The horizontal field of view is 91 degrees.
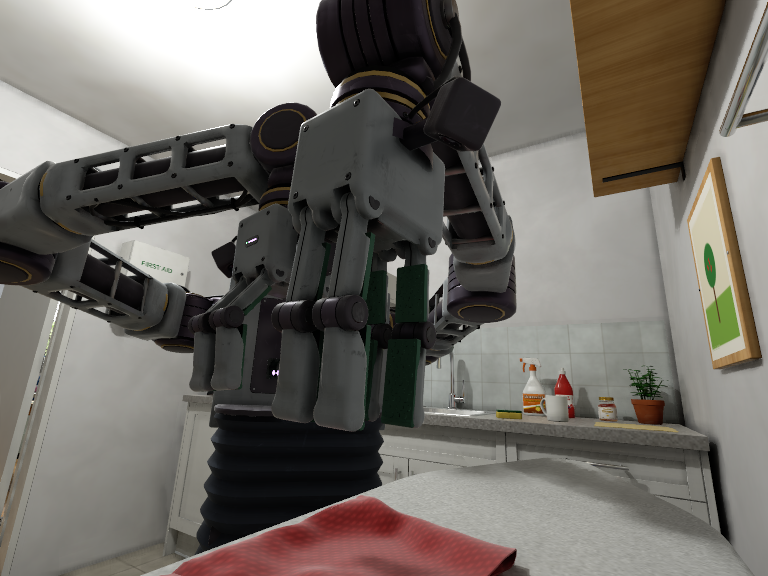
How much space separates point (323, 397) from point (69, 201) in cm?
39.0

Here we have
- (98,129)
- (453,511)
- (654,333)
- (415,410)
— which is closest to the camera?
(415,410)

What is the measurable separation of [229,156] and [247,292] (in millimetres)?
157

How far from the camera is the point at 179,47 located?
5.588 ft

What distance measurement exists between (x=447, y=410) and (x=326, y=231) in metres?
1.97

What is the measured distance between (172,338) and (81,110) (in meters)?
2.21

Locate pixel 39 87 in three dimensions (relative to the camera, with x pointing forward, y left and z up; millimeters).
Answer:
(1979, 1803, 1049)

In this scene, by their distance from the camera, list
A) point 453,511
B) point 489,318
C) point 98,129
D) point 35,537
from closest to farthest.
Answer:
1. point 453,511
2. point 489,318
3. point 35,537
4. point 98,129

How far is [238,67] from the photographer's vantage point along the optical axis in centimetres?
179.8

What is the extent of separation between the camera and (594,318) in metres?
1.88

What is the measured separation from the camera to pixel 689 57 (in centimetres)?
78.3

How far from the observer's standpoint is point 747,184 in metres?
0.67

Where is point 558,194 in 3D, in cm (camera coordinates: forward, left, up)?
(211.9, -97.8, 52.4)

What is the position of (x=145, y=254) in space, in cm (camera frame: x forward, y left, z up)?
(233.0, 147.0, 20.6)

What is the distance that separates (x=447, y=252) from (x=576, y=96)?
1.05 metres

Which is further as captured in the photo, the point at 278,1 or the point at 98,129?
the point at 98,129

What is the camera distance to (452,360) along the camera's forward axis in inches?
83.38

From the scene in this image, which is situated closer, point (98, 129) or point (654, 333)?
point (654, 333)

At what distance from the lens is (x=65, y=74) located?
1885mm

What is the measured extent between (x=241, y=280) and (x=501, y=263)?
0.962 ft

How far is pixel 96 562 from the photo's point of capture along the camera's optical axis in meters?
2.09

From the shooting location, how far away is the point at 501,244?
425mm

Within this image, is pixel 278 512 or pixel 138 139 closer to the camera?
pixel 278 512
